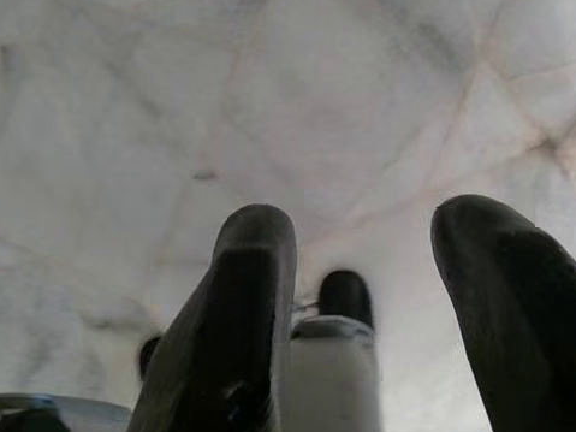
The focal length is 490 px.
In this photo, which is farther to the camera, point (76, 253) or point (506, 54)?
point (76, 253)

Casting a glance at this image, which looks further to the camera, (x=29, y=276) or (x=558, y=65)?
(x=29, y=276)

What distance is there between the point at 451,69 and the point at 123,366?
611mm

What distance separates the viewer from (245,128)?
67.3 centimetres

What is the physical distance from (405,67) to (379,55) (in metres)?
0.04

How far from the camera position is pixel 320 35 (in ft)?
2.16

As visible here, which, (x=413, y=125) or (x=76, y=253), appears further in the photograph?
(x=76, y=253)

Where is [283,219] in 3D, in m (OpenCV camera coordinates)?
(-0.001, 0.001, 0.104)

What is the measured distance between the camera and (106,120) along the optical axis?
71.7cm

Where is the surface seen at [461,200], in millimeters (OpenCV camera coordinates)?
(36, -3, 100)

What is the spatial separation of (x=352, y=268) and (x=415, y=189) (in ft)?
0.44

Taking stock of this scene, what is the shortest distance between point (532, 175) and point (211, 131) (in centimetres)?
43.6

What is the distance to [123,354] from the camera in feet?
2.27

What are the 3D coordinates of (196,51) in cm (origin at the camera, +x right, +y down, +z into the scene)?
(-13.1, -23.8, 69.1)

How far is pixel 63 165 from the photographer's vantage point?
73.0 centimetres

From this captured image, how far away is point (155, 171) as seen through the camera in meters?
0.69

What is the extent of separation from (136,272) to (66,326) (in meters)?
0.13

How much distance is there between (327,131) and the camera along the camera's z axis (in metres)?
0.65

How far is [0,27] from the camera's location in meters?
0.84

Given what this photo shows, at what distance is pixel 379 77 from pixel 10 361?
67.1cm

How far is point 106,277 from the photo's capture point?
27.63 inches
